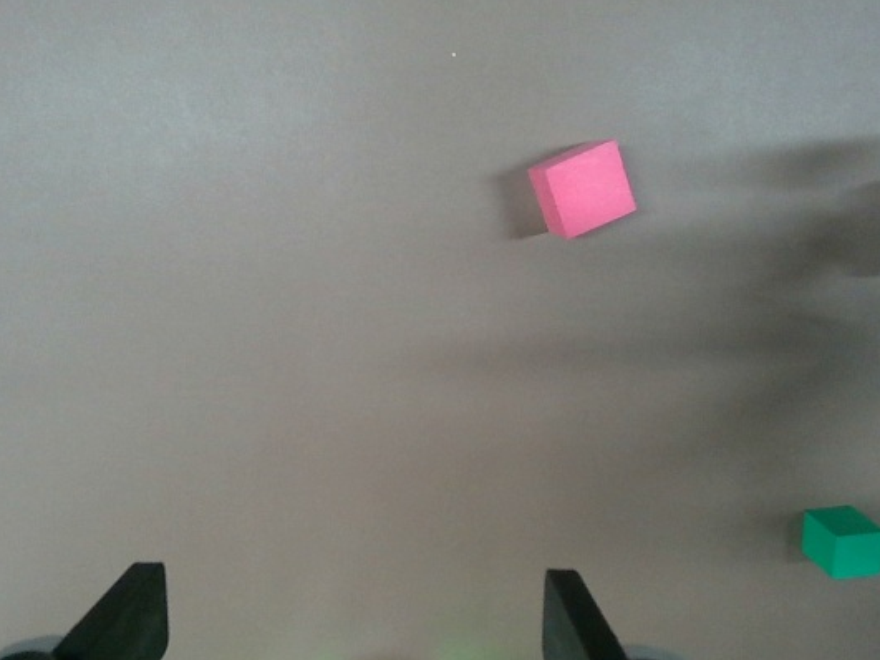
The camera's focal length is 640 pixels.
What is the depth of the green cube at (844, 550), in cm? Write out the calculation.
Actual span ~ 7.2 cm
Opposite edges: (844, 506), (844, 577)
Span in the image = 577 - 506 = 71 px
Distance from the camera = focal length * actual span / span in the image = 640 * 7.2 / 71 = 64.9 cm
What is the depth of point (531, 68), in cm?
53.5
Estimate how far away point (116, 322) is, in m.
0.59
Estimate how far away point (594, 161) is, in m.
0.50
